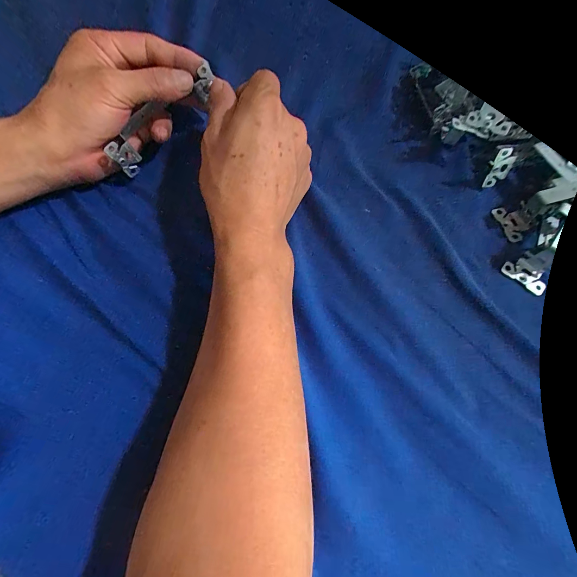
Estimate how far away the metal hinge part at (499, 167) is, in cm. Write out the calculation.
Opposite edges: (510, 145), (488, 188)
True span ≈ 3.8 cm
Apparent span = √((510 − 488)² + (188 − 145)²) = 48 px
Focal length ≈ 320 px
Distance = focal length × true span / apparent span = 320 × 3.8 / 48 = 25.3 cm
